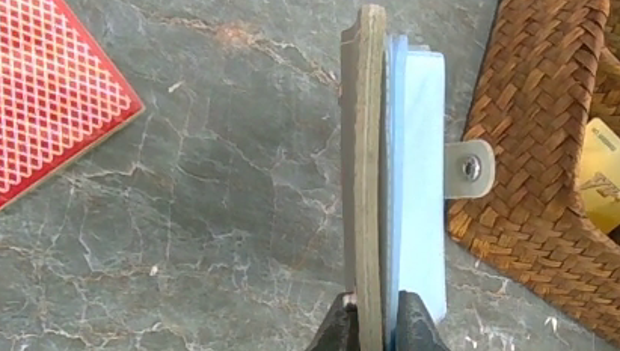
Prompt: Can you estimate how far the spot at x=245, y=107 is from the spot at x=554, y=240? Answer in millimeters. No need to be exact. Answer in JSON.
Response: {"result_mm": 154}

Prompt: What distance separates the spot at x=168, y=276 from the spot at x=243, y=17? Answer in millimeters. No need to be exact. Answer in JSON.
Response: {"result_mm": 115}

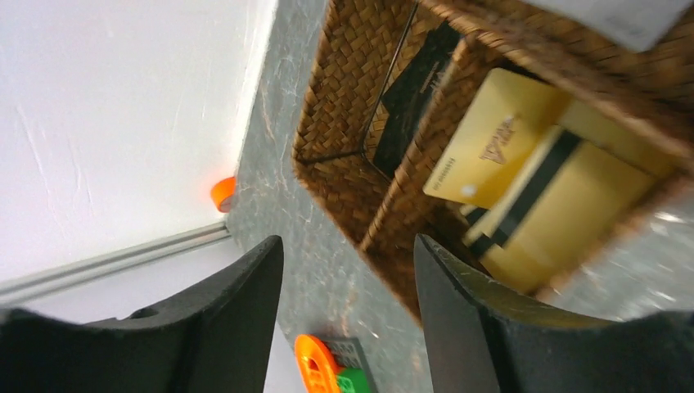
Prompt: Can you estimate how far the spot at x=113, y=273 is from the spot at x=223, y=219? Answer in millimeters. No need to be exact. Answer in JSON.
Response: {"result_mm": 203}

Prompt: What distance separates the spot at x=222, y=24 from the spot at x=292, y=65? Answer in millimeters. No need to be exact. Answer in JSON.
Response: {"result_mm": 95}

